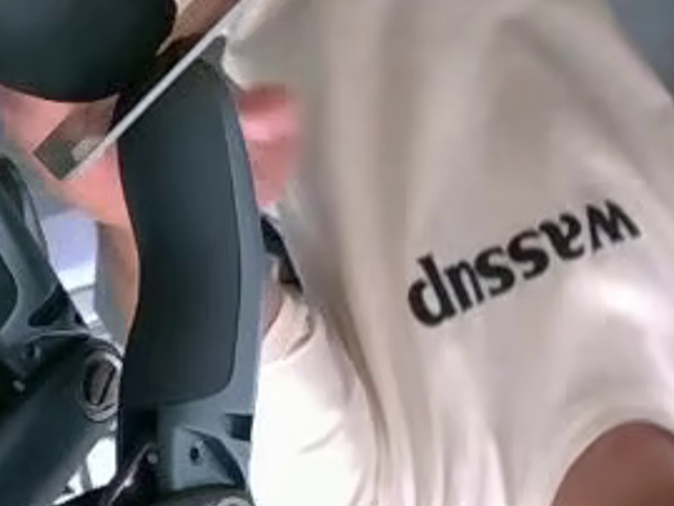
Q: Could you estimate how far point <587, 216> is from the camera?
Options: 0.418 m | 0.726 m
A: 0.726 m
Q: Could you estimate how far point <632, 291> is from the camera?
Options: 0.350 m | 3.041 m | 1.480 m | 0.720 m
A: 0.720 m
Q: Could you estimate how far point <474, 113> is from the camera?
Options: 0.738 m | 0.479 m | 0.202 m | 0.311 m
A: 0.738 m
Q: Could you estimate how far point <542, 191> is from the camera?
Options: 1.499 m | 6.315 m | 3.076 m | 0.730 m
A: 0.730 m
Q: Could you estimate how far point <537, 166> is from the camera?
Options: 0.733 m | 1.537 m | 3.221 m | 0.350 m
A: 0.733 m
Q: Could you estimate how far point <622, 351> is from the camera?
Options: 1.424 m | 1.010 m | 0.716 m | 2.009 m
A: 0.716 m
